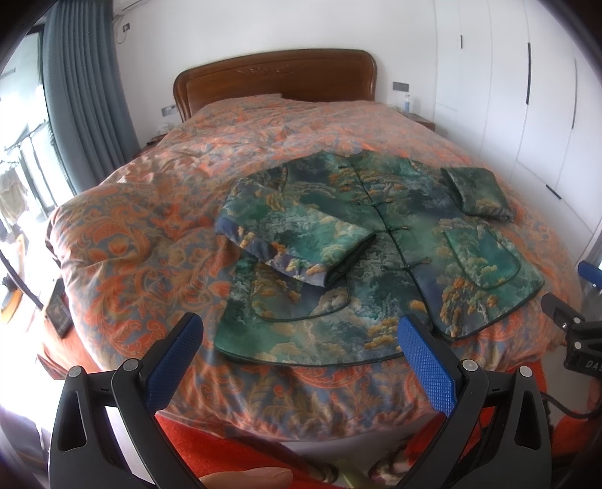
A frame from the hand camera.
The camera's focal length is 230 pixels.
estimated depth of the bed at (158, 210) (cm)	50.8
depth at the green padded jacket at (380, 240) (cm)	36.9
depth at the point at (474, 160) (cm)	65.0
